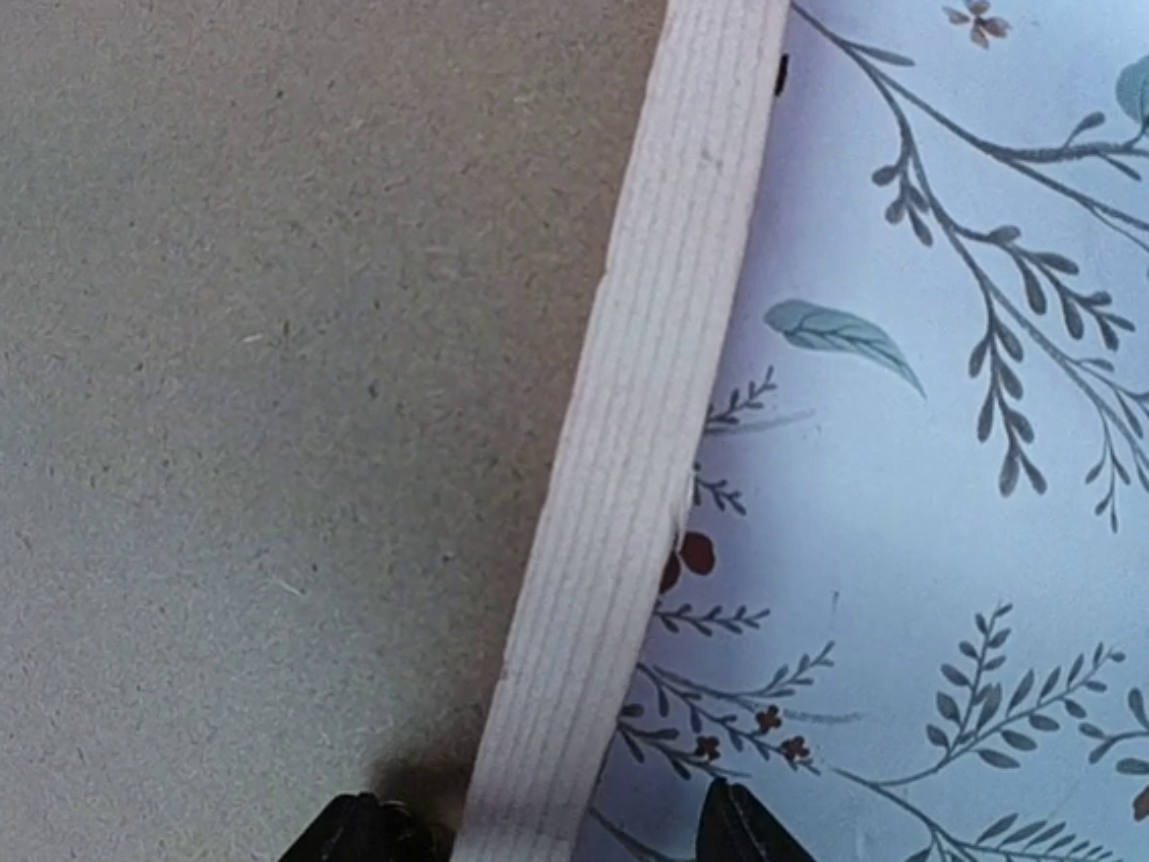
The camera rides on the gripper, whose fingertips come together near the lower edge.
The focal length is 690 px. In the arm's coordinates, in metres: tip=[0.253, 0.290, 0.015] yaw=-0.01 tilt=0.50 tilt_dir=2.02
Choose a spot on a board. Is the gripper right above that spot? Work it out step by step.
Board: pixel (243, 393)
Where the gripper would land: (540, 825)
Gap right in the picture ~ -0.052 m
Gap up in the picture ~ 0.067 m
Picture right, in the arm's axes = (cos(yaw), sin(yaw)) = (cos(-0.01), sin(-0.01)) = (1.000, -0.010)
Picture up, in the arm's axes = (-sin(yaw), cos(yaw)) = (0.010, 1.000)
Move = gap right * picture right + gap up * picture up = -0.052 * (1.000, -0.010) + 0.067 * (0.010, 1.000) = (-0.051, 0.068) m
Goal = tip + move = (0.253, 0.290) + (-0.051, 0.068) = (0.202, 0.358) m
Length of the move = sqrt((-0.051)**2 + 0.068**2) = 0.085 m
Lined up (within 0.02 m)? 0.085 >= 0.02, so no
